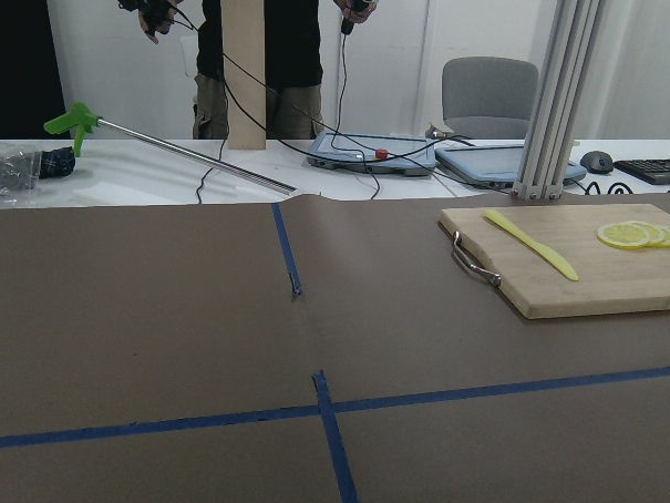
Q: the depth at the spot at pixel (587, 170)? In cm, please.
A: About 127.2 cm.
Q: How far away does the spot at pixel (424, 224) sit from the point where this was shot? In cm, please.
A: About 68.2 cm.
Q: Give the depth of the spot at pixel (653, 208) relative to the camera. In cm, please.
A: About 73.1 cm.
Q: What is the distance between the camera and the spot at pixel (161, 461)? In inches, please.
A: About 12.9 in.
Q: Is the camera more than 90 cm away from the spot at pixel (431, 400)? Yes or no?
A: No.
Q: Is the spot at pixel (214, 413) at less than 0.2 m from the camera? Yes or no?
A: No.
